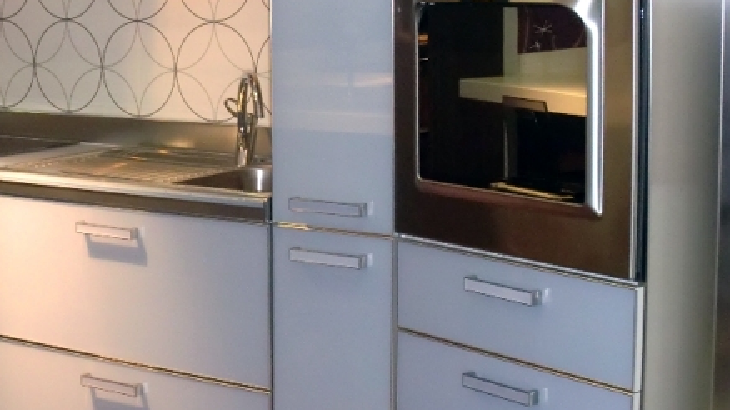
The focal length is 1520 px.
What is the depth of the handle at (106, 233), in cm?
339.6
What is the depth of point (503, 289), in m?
2.642
